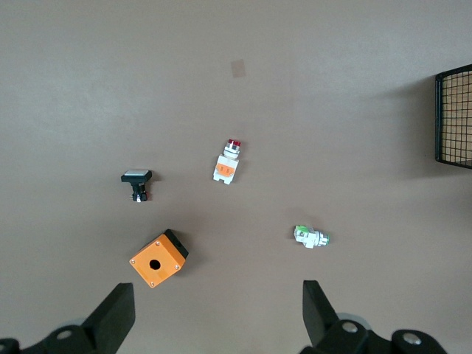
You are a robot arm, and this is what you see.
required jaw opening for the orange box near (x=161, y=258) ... 9 centimeters
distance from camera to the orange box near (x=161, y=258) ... 54 centimeters
